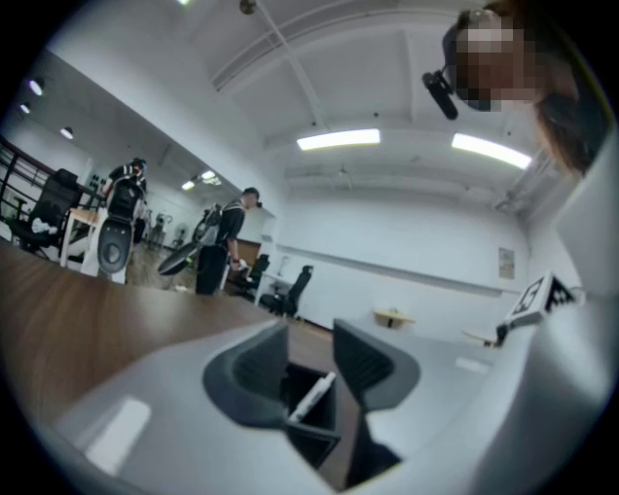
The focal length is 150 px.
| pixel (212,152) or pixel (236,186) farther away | Pixel (236,186) |
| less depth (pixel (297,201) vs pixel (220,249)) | Pixel (220,249) |
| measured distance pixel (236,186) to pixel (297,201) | 161 centimetres |
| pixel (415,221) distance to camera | 243 centimetres |
